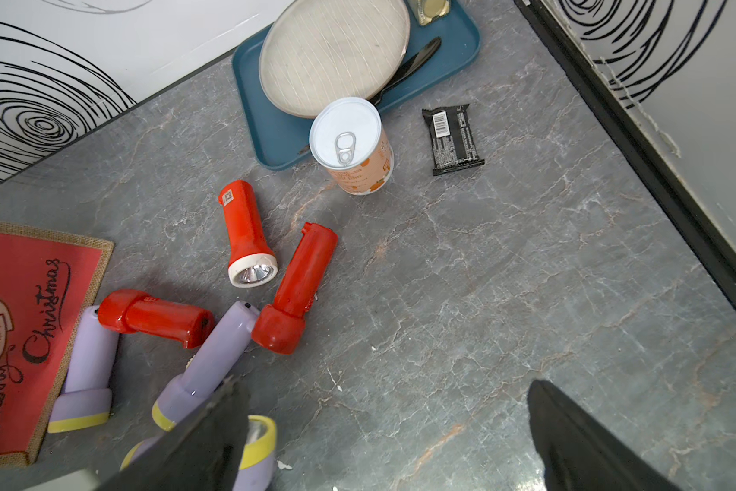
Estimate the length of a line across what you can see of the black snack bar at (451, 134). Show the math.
True size ≈ 6.9 cm
Opposite edges: (447, 106), (458, 169)
Size in pixels = sqrt((458 - 447)^2 + (169 - 106)^2) = 64 px
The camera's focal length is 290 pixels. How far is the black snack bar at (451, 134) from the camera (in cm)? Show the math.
Depth = focal length * true size / size in pixels = 290 * 6.9 / 64 = 31.3 cm
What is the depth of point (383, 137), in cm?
28.2
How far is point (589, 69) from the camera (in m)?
0.355
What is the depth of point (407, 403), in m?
0.268
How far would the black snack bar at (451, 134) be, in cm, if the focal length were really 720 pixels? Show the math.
Depth = focal length * true size / size in pixels = 720 * 6.9 / 64 = 77.6 cm
